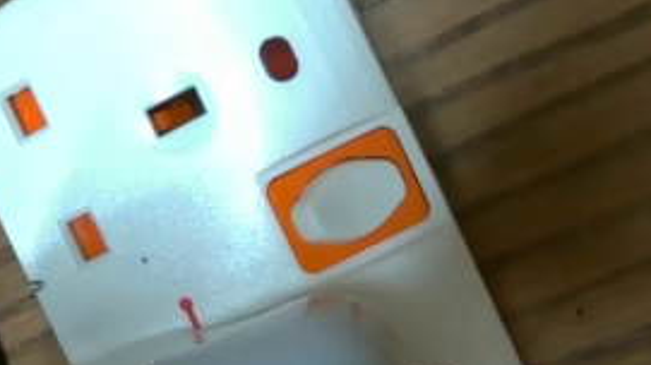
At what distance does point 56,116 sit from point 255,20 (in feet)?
0.113

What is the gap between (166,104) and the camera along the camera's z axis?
117 mm

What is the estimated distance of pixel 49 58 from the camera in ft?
0.385

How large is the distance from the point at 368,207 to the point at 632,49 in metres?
0.053

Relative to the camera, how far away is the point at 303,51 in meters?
0.117

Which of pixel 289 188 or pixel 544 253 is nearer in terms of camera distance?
pixel 289 188

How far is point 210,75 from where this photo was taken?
0.116 m

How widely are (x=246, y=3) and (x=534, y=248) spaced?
65mm

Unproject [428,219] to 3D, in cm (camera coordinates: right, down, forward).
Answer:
(1.5, 0.6, 12.1)

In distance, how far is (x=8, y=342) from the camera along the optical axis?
15.0cm

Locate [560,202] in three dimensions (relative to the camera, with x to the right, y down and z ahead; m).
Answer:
(0.039, 0.004, 0.139)

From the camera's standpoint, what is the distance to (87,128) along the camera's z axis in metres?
0.118

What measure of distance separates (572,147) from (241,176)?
0.058 m

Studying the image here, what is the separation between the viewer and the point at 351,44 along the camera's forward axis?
119mm

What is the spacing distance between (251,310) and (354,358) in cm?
3.0

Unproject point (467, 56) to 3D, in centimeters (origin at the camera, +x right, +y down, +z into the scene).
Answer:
(2.3, -2.1, 13.8)

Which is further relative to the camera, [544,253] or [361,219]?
[544,253]

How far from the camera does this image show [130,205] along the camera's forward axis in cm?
11.8

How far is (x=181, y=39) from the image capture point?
4.55 inches
